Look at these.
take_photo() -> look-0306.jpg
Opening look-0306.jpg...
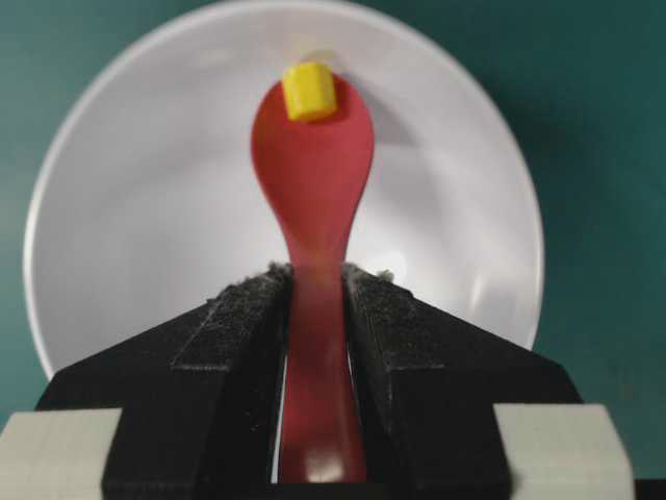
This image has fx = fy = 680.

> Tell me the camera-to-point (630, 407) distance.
0.254m.
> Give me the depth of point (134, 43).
0.274m.
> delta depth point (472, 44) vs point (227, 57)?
0.053m.
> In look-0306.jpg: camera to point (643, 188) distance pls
0.255m.
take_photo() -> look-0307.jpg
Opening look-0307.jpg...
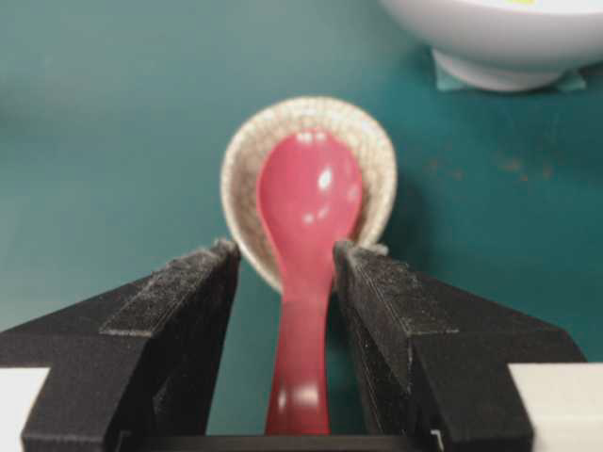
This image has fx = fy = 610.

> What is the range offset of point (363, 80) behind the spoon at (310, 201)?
0.075m.
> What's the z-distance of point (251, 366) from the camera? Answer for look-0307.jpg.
0.206m.
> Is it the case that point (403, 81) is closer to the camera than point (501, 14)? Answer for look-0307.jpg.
No.
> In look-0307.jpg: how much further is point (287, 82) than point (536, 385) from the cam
0.218m.
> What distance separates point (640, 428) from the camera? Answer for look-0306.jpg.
0.254m.
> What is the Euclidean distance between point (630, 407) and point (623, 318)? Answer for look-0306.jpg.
0.034m.
